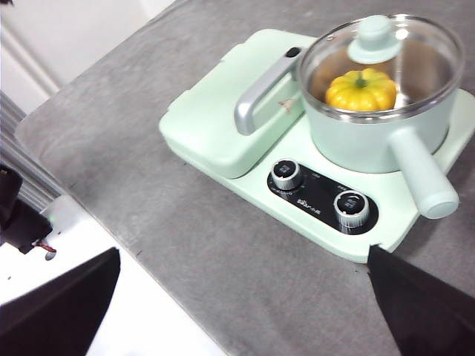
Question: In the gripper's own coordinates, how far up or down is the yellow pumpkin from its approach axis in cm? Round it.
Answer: Up by 3 cm.

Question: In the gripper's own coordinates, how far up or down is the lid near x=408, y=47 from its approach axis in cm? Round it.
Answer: Up by 7 cm.

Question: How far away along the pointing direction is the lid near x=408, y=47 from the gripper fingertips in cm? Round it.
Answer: 28 cm.

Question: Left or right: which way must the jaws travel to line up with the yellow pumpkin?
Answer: Right.

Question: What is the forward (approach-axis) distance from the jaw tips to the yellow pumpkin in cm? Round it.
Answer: 29 cm.

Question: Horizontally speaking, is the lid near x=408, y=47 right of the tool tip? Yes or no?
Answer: Yes.

